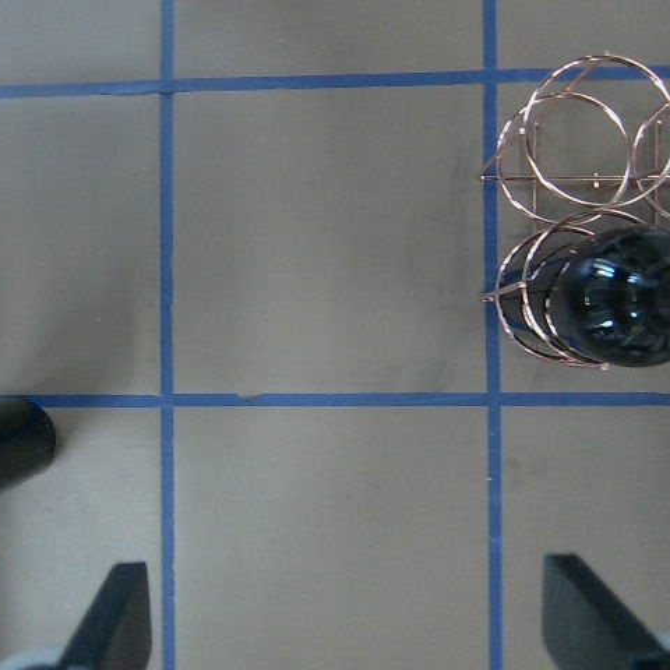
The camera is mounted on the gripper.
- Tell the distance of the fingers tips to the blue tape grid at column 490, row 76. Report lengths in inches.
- Around 16.8 inches, I'd say.
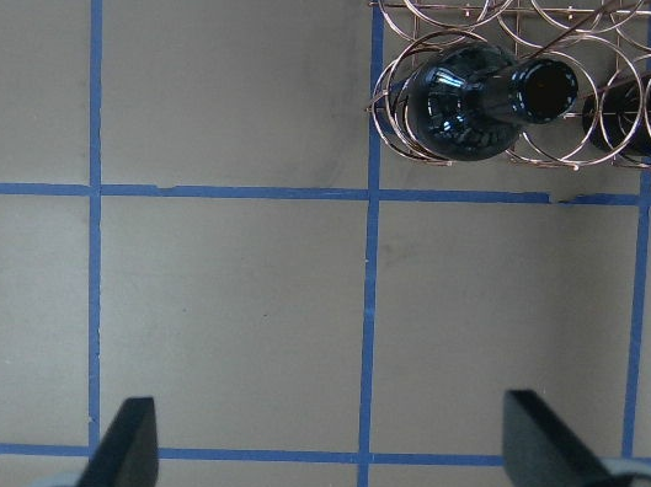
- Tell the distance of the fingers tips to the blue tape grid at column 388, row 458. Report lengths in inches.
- Around 16.1 inches, I'd say.
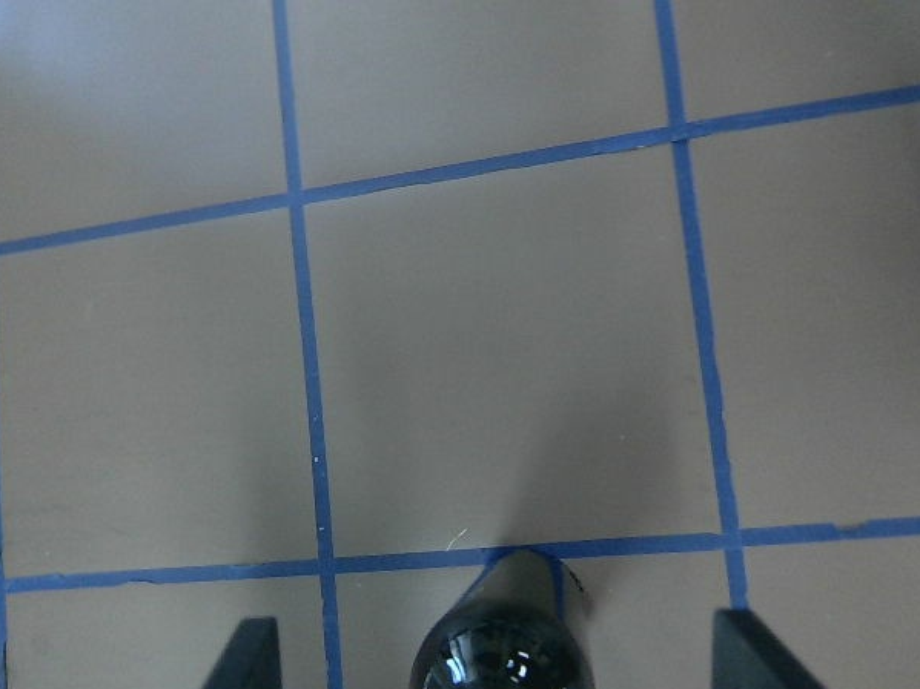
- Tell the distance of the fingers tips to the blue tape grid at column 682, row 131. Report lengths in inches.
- Around 14.1 inches, I'd say.
